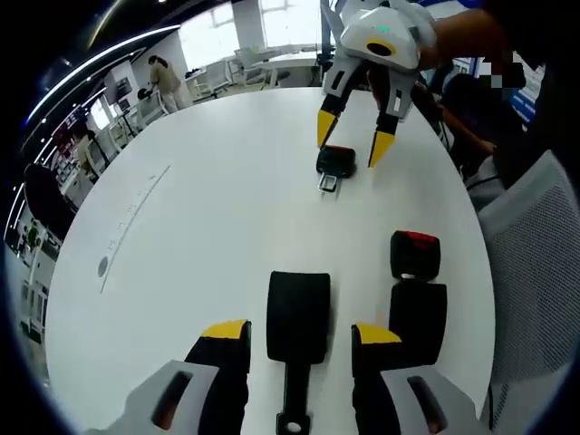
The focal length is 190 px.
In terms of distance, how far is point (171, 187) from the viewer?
27.5 cm

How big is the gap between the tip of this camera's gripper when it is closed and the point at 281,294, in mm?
34

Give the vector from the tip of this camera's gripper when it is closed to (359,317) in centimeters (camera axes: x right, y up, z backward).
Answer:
(5.0, -1.9, -4.1)

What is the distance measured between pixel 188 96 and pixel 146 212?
292.7cm

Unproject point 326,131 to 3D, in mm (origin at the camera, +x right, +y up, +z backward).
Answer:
(31, 118, -204)

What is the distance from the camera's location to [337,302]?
166 millimetres

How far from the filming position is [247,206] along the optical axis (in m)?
0.232

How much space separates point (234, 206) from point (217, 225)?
33 millimetres

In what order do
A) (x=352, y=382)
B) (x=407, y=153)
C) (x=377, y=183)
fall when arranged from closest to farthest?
(x=352, y=382)
(x=377, y=183)
(x=407, y=153)

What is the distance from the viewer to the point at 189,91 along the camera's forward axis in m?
2.007

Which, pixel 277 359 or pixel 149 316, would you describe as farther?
pixel 149 316

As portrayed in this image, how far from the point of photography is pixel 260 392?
12.5 centimetres

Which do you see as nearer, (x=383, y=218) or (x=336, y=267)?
(x=336, y=267)

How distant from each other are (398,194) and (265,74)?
2171 mm

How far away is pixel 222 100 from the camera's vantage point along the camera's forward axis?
1.646 ft

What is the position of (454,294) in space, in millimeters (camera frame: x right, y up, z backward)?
(167, -67, -152)

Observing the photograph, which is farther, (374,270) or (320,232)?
(320,232)

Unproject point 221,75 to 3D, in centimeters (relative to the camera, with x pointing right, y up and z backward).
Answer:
(-126.3, 251.1, -213.4)

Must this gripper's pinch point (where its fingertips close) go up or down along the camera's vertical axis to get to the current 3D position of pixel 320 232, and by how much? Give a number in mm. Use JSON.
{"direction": "up", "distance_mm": 58}

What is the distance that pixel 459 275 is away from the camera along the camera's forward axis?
0.529ft

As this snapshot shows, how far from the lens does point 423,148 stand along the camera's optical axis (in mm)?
279

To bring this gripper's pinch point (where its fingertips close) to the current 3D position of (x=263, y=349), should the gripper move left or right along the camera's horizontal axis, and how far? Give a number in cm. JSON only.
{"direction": "left", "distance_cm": 3.7}

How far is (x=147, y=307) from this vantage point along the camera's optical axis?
169 mm

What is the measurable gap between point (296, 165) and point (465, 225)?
0.842 ft

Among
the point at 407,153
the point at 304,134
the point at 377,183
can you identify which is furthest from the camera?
the point at 304,134

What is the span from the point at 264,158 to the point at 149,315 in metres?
0.278

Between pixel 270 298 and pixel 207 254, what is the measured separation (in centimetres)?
10.5
